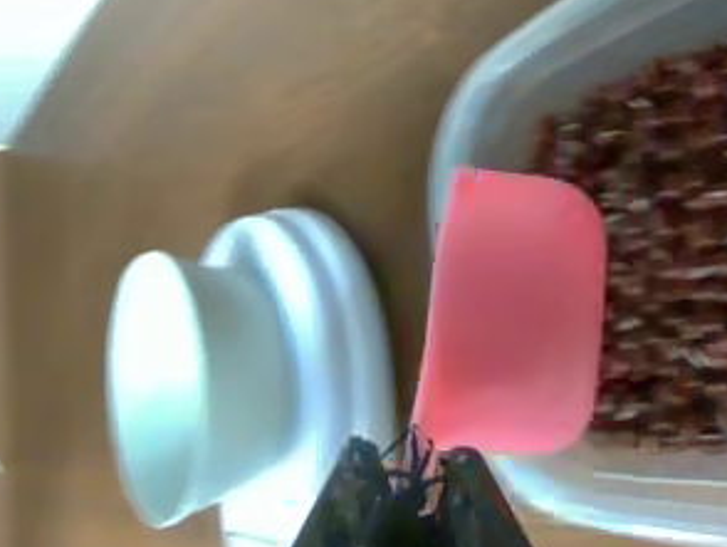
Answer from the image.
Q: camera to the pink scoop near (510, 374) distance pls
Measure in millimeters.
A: 105 millimeters
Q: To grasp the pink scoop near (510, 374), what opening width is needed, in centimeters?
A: 2.4 centimeters
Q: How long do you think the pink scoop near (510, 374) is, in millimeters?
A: 39 millimeters
